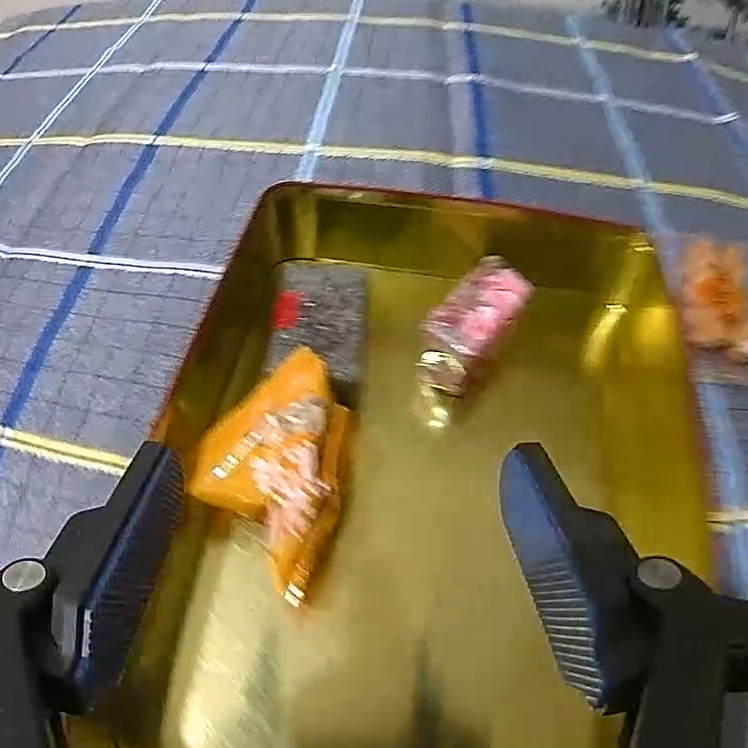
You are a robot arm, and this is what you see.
**Direction in the image for moving the orange packet @ [277, 464] to the dark packet @ [323, 304]? Answer up or down.**
Up

**In the picture, would the dark packet @ [323, 304] be moved right or left to get to the gold tin tray @ [656, 417]?**
Right

**Given the location of the gold tin tray @ [656, 417], what camera-frame translation (left/right, up/down, forward/back) would bring the orange packet @ [277, 464] to it? (Unit: metres)**
Right: 0.143 meters, then up: 0.006 meters, then forward: 0.023 meters

**is the pink packet @ [473, 323] left or right of the orange packet @ [277, 464] in this picture?**
Right

**Fingers open to 0.01 meters. Is the pink packet @ [473, 323] narrow enough for them? (yes/no)**
No

**Which is it in the photo: is the pink packet @ [473, 323] up or down from the orange packet @ [277, 464]?**
Up

